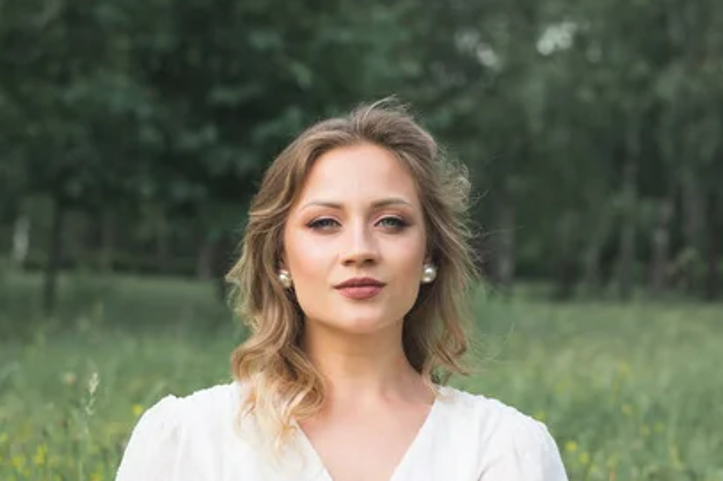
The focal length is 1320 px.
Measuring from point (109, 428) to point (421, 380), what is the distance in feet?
10.3

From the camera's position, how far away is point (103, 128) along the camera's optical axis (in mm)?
14791

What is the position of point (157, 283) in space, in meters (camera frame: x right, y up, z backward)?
(-5.04, -1.05, -32.48)

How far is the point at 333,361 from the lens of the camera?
2278 millimetres

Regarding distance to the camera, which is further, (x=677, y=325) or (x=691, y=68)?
(x=691, y=68)

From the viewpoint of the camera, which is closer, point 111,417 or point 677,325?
point 111,417

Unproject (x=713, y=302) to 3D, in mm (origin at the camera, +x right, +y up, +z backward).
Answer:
(7045, -1246, -26396)

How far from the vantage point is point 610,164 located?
27732 mm

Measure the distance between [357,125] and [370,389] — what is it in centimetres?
46

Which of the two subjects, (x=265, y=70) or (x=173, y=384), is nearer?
(x=173, y=384)

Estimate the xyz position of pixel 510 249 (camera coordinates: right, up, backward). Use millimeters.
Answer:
(3514, -210, -31049)

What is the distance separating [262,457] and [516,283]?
41.1 m

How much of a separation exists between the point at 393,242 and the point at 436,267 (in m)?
0.20

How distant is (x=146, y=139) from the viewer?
44.6 feet

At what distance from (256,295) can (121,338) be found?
8.05m

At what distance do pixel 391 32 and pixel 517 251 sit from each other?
2884 centimetres

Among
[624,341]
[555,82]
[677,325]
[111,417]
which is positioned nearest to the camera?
[111,417]

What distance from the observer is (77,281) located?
59.3 ft

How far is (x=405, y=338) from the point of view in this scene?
245 cm

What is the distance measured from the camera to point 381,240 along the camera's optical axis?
220cm

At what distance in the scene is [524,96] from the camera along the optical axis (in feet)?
78.6

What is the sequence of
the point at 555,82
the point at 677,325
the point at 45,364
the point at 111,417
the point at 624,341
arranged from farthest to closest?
the point at 555,82
the point at 677,325
the point at 624,341
the point at 45,364
the point at 111,417

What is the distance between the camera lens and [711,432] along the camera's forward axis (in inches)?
246
